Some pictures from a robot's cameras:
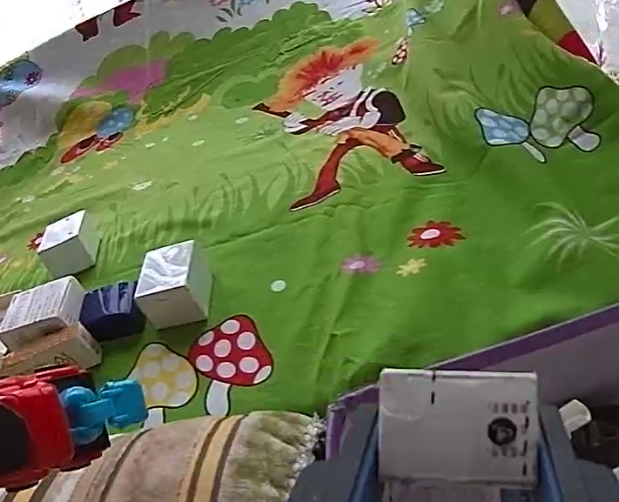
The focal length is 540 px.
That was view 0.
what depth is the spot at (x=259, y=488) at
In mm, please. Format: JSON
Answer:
{"answer_mm": 210}
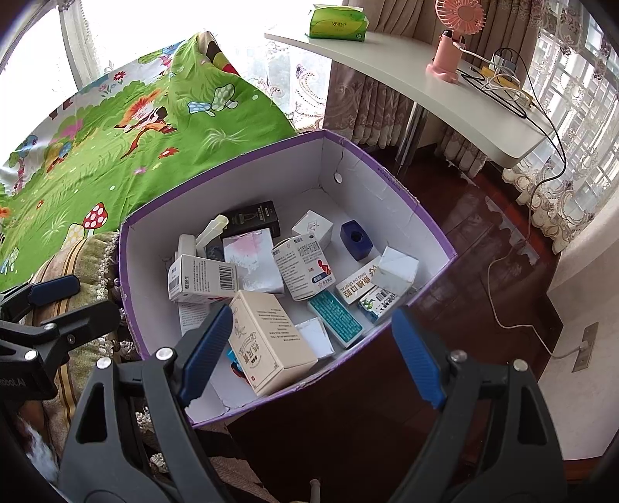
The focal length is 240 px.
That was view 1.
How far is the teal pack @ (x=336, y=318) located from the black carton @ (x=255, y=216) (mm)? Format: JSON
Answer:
{"answer_mm": 169}
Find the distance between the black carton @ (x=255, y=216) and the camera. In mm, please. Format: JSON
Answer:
{"answer_mm": 316}
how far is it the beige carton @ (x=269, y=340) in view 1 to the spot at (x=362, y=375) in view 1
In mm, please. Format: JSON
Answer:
{"answer_mm": 700}
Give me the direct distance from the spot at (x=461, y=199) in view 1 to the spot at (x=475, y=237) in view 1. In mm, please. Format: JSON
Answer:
{"answer_mm": 278}
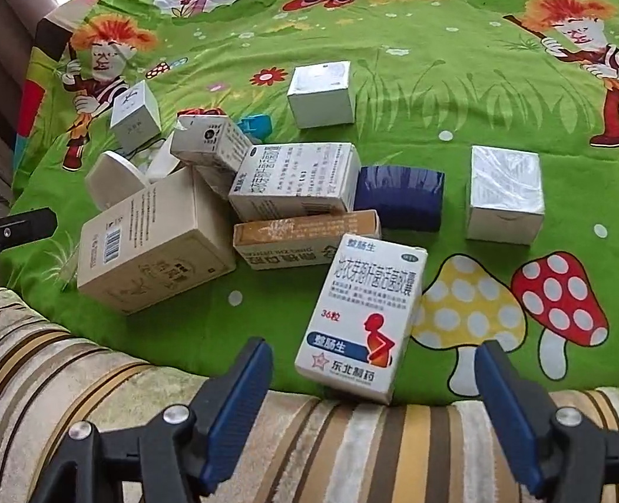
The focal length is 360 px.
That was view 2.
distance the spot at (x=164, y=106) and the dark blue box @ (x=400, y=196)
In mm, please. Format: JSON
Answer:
{"answer_mm": 299}
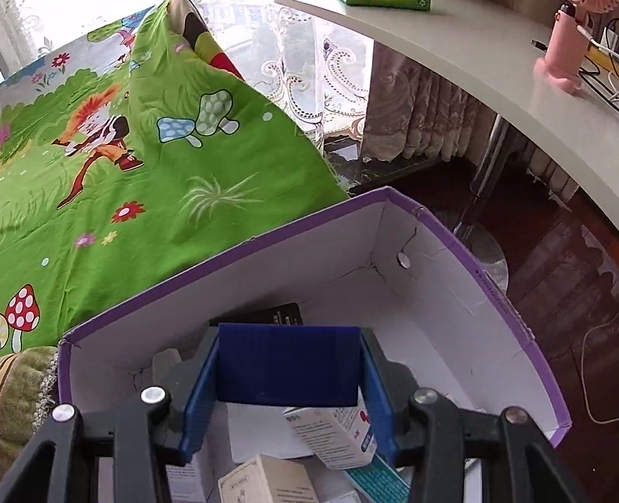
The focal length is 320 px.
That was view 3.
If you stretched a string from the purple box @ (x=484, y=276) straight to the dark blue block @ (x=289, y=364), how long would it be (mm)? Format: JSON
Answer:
{"answer_mm": 170}
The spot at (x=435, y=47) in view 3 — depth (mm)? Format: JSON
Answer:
{"answer_mm": 252}
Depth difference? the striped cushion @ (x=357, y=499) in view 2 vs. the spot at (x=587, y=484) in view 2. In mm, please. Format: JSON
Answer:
{"answer_mm": 55}
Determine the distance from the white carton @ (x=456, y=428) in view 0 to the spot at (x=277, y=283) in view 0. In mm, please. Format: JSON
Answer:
{"answer_mm": 255}
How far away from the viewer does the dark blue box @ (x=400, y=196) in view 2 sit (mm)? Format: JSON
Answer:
{"answer_mm": 190}
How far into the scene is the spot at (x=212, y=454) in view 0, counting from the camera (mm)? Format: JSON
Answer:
{"answer_mm": 220}
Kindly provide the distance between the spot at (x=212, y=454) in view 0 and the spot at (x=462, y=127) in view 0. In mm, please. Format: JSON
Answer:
{"answer_mm": 286}
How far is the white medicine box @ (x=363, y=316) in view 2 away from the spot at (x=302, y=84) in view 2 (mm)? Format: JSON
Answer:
{"answer_mm": 181}
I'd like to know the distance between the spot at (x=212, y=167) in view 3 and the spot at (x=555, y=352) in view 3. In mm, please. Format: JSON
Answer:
{"answer_mm": 1122}
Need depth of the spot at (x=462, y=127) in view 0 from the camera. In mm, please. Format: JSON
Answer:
{"answer_mm": 379}
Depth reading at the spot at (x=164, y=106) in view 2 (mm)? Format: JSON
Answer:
{"answer_mm": 357}
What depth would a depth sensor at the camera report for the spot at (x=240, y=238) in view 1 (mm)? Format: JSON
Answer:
{"answer_mm": 300}
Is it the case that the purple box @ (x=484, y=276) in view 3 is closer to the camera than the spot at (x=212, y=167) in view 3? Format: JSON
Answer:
{"answer": true}
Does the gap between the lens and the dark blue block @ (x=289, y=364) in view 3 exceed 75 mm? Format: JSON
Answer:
{"answer": true}
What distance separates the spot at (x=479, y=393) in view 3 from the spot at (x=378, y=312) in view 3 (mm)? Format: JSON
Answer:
{"answer_mm": 131}
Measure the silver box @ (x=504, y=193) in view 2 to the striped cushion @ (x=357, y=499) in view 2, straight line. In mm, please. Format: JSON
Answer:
{"answer_mm": 154}
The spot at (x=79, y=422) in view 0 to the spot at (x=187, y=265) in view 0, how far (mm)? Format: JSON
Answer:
{"answer_mm": 193}
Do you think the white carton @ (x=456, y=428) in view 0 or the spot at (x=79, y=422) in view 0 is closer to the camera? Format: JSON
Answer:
{"answer": "white carton @ (x=456, y=428) in view 0"}
